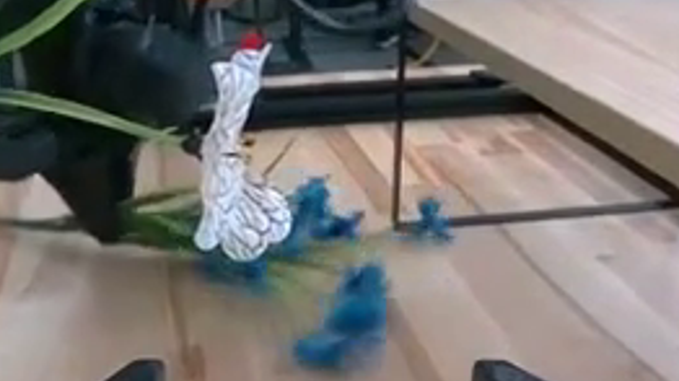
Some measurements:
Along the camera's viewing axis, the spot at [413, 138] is 28.3 in out.
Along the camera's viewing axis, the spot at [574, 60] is 14.2 in out.
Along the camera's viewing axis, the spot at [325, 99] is 30.3 in out.
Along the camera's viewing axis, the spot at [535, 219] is 22.3 in out.
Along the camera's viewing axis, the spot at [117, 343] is 16.3 in out.
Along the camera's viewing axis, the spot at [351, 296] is 18.0 in out.
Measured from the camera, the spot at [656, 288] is 18.9 in away.
